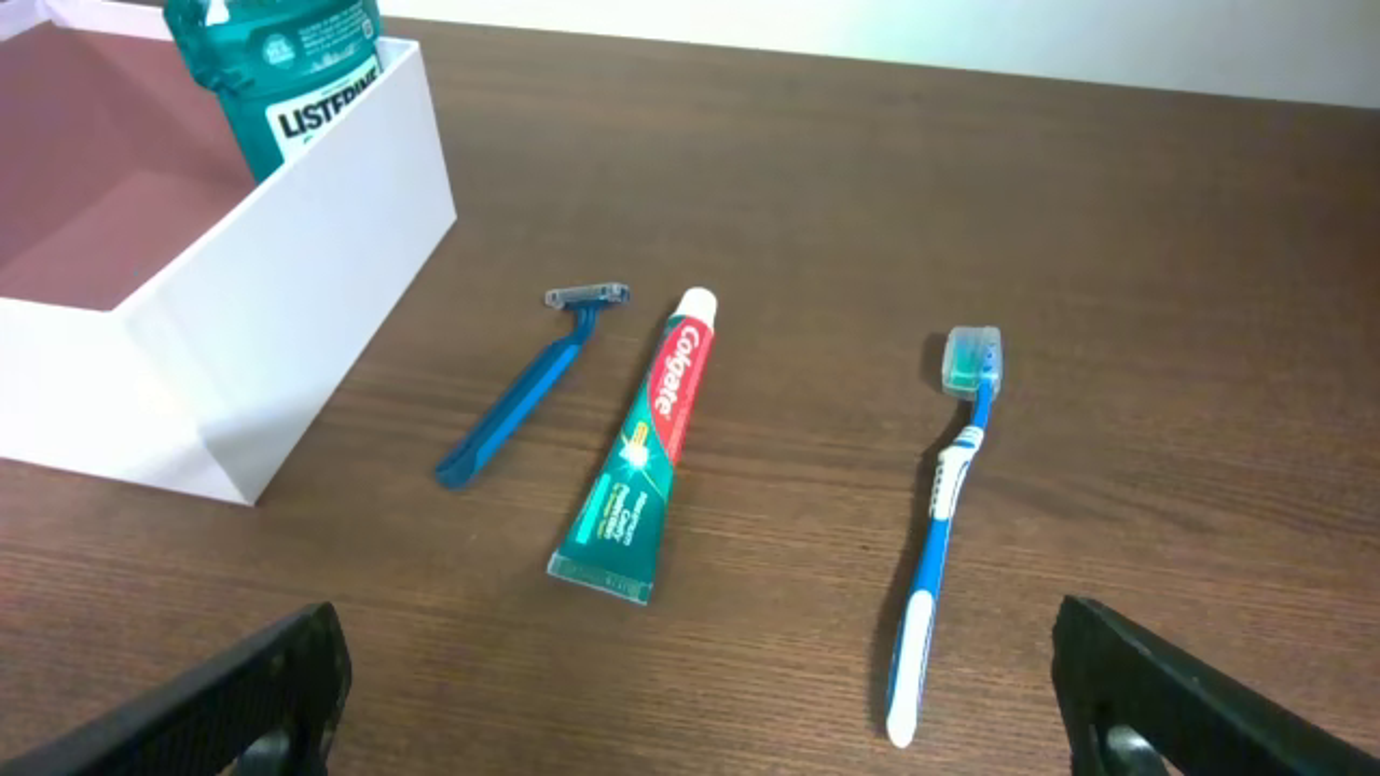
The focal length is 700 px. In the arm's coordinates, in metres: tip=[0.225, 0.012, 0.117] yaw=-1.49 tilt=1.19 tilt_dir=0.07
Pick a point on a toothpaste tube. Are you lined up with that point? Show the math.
Toothpaste tube: at (606, 557)
Going straight down, the gripper lands: below the image
Error right in the image: about -0.021 m
Error up in the image: about 0.082 m
Image right, in the arm's axes = (cos(yaw), sin(yaw)) = (cos(-1.49), sin(-1.49)) = (0.081, -0.997)
Image up, in the arm's axes = (-sin(yaw), cos(yaw)) = (0.997, 0.081)
Move = error right * image right + error up * image up = -0.021 * (0.081, -0.997) + 0.082 * (0.997, 0.081) = (0.080, 0.028) m
Target = tip + move = (0.225, 0.012) + (0.080, 0.028) = (0.305, 0.040) m
Length of the move = sqrt(0.080^2 + 0.028^2) = 0.085 m
Lined up (within 0.02 m)? 0.085 >= 0.02, so no
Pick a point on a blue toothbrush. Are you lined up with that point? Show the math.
Blue toothbrush: at (975, 343)
Going straight down, the gripper lands: below the image
Error right in the image: about 0.133 m
Error up in the image: about 0.189 m
Image right, in the arm's axes = (cos(yaw), sin(yaw)) = (cos(-1.49), sin(-1.49)) = (0.081, -0.997)
Image up, in the arm's axes = (-sin(yaw), cos(yaw)) = (0.997, 0.081)
Move = error right * image right + error up * image up = 0.133 * (0.081, -0.997) + 0.189 * (0.997, 0.081) = (0.199, -0.117) m
Target = tip + move = (0.225, 0.012) + (0.199, -0.117) = (0.424, -0.105) m
Length of the move = sqrt(0.199^2 + (-0.117)^2) = 0.231 m
Lined up (within 0.02 m)? 0.231 >= 0.02, so no
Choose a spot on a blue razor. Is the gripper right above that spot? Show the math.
Blue razor: at (583, 300)
Going straight down, the gripper lands: below the image
Error right in the image: about -0.044 m
Error up in the image: about 0.219 m
Image right, in the arm's axes = (cos(yaw), sin(yaw)) = (cos(-1.49), sin(-1.49)) = (0.081, -0.997)
Image up, in the arm's axes = (-sin(yaw), cos(yaw)) = (0.997, 0.081)
Move = error right * image right + error up * image up = -0.044 * (0.081, -0.997) + 0.219 * (0.997, 0.081) = (0.215, 0.062) m
Target = tip + move = (0.225, 0.012) + (0.215, 0.062) = (0.440, 0.074) m
Length of the move = sqrt(0.215^2 + 0.062^2) = 0.224 m
Lined up (within 0.02 m)? 0.224 >= 0.02, so no
